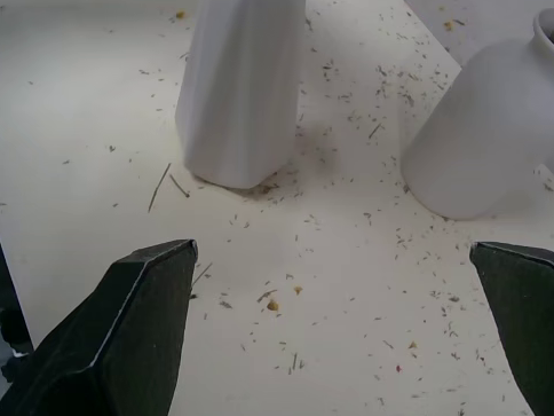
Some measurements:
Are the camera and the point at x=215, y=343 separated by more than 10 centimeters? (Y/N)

Y

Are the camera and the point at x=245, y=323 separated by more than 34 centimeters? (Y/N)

N

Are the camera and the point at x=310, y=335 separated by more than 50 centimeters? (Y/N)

N

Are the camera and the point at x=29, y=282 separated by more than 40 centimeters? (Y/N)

N

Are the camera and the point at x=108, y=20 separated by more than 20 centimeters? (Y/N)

Y

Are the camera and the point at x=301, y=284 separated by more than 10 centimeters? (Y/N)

Y

